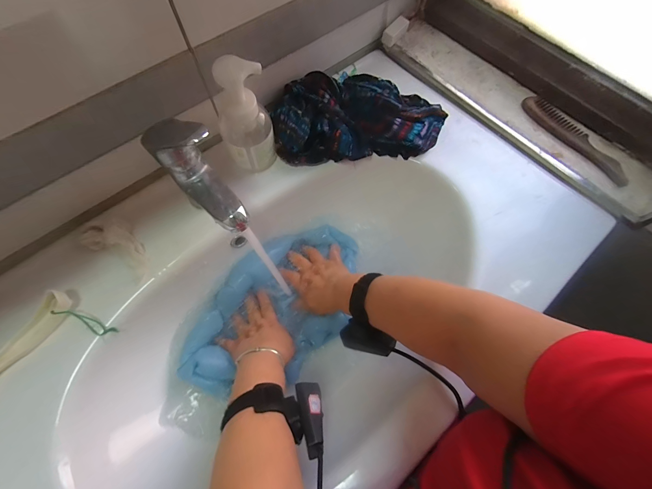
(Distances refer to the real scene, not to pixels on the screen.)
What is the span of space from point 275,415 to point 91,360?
245mm

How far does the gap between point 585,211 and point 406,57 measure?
38.2cm

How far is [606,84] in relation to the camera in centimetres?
40.2

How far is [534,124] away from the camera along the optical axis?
0.45 m

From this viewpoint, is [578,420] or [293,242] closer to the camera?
[578,420]

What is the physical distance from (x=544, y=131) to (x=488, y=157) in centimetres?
9.1

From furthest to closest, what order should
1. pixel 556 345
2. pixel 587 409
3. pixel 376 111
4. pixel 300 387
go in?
pixel 376 111 → pixel 300 387 → pixel 556 345 → pixel 587 409

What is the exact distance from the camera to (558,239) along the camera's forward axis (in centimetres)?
39.2

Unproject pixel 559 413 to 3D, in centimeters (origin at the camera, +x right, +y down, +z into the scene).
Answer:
(13.6, 9.9, 16.5)

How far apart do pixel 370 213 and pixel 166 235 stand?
32.6 cm

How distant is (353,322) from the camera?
375 mm

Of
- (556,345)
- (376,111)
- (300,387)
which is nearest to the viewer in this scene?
(556,345)

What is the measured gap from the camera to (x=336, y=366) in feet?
1.36

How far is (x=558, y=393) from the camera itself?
0.547 ft

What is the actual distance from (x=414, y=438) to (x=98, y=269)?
0.44m

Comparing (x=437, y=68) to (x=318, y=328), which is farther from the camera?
(x=437, y=68)

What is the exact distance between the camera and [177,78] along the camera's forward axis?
0.33m

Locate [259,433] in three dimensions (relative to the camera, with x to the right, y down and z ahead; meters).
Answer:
(-0.061, 0.173, 0.259)

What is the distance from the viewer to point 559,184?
1.392 ft

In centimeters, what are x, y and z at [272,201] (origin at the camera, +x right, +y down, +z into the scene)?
(-9.7, -7.8, 51.3)

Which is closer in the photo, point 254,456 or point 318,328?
point 254,456

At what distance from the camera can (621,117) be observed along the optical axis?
1.350ft

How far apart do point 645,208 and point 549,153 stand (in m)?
0.14
